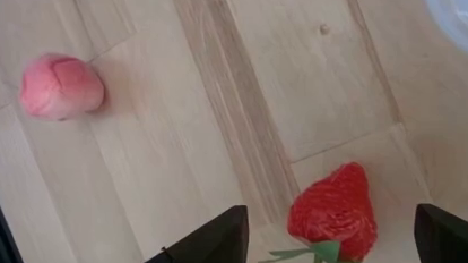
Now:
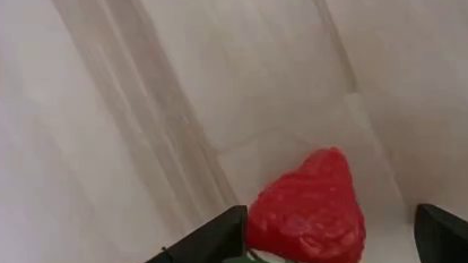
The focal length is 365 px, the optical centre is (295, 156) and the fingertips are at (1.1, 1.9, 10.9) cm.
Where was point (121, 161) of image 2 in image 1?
[224, 165]
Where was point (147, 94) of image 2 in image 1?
[246, 117]
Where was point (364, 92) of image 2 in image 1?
[406, 122]
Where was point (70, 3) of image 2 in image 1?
[202, 53]
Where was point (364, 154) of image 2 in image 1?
[404, 170]
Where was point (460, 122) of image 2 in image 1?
out of view
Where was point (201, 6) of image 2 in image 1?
[288, 56]
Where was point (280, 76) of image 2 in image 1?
[342, 108]
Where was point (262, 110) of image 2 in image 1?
[326, 132]
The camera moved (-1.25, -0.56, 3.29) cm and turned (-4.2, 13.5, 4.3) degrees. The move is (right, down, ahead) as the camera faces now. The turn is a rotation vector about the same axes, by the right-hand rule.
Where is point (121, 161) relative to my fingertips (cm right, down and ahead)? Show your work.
In image 1: (224, 165)
Lens distortion: small
Corrected for the turn = (224, 165) rotated by (4.2, -13.5, -4.3) degrees = (129, 147)
Disparity in y = 147 - 161 = -14 px
Pixels from centre = 147 - 156 = -9 px
Depth = (focal length * move down - pixels from centre * move ahead) / disparity = (365 * (-0.56) - (-9) * 3.29) / (-14) = (-204.4 - (-29.61)) / (-14) = -174.79 / (-14) = 12.5 cm
Right of the camera = (x - centre x) * depth / focal length = (121 - 295) * 12.5 / 365 = -6.0 cm
Down from the camera = (y - centre y) * depth / focal length = (161 - 156) * 12.5 / 365 = 0.2 cm
Offset = (right, down, depth) - fingertips = (-6.0, 0.2, 12.5) - (1.1, 1.9, 10.9) = (-7.1, -1.7, 1.6) cm
Between the fingers? no
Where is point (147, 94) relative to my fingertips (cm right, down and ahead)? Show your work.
In image 1: (246, 117)
Lens distortion: small
Corrected for the turn = (246, 117) rotated by (4.2, -13.5, -4.3) degrees = (149, 94)
Disparity in x = 149 - 147 = 2 px, too small to triangulate
Estimated depth: about 10.8 cm
Right of the camera = (x - centre x) * depth / focal length = (147 - 295) * 10.8 / 365 = -4.4 cm
Down from the camera = (y - centre y) * depth / focal length = (94 - 156) * 10.8 / 365 = -1.8 cm
Offset = (right, down, depth) - fingertips = (-4.4, -1.8, 10.8) - (1.1, 1.9, 10.9) = (-5.5, -3.7, -0.1) cm
Between the fingers? no
